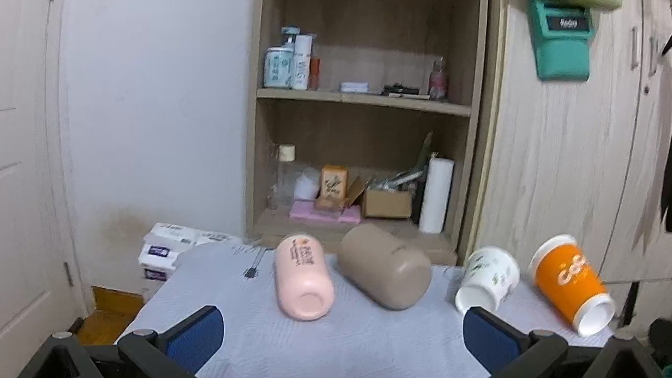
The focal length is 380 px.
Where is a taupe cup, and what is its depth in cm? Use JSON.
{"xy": [385, 272], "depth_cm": 41.5}
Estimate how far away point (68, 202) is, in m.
1.215
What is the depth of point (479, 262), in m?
0.448
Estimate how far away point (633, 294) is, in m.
0.823
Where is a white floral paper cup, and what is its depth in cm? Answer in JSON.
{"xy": [486, 281], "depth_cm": 41.1}
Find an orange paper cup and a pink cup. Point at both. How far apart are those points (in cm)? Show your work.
Orange paper cup: at (571, 284), depth ≈ 41.4 cm
Pink cup: at (303, 276), depth ≈ 38.8 cm
Gap across the image ≈ 33.9 cm
Depth gap = 41.4 - 38.8 = 2.6 cm
Straight-line distance = sqrt(gap across the image^2 + depth gap^2) = sqrt(33.9^2 + 2.6^2) = 34.0 cm
